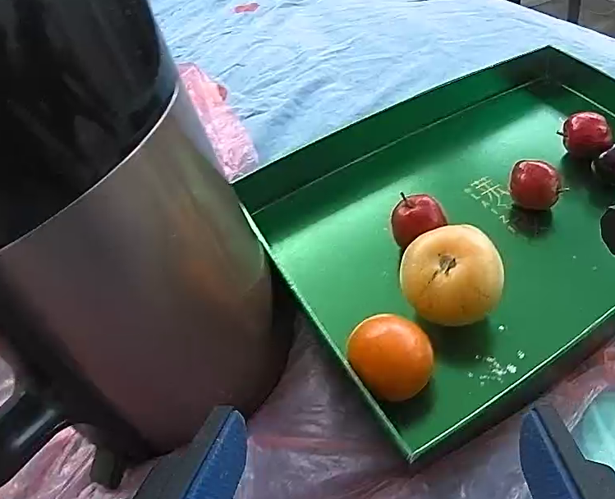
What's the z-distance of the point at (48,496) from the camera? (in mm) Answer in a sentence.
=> Seen from the camera, the point at (48,496) lies at a depth of 234 mm.
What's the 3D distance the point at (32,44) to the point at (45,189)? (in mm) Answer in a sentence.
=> Measured point to point, the point at (32,44) and the point at (45,189) are 45 mm apart.
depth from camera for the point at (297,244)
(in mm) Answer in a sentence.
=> The photo places the point at (297,244) at a depth of 323 mm.
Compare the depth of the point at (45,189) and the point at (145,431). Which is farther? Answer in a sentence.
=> Between the point at (45,189) and the point at (145,431), the one lying at greater depth is the point at (145,431).
